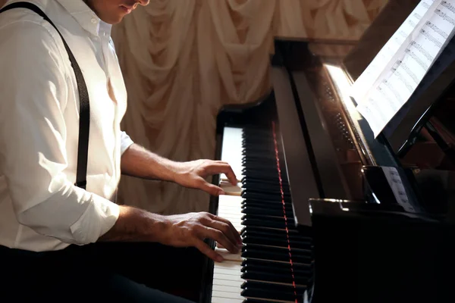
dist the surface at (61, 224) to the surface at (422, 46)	1.0 m.
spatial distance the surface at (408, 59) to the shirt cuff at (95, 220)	0.9 m.
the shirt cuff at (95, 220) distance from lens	2.0 m.
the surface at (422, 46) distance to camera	2.0 m.
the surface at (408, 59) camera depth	2.1 m.
